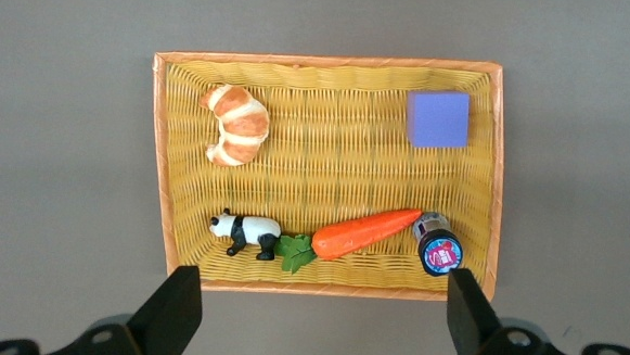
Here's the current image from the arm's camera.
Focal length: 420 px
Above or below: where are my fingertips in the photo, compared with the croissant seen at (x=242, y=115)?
The fingertips appear below the croissant seen at (x=242, y=115) in the photo.
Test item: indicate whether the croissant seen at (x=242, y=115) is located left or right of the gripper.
Pretty sure it's left.
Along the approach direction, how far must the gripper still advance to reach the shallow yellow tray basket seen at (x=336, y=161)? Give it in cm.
Roughly 38cm.
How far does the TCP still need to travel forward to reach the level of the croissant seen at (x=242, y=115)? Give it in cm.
Estimated 33cm.
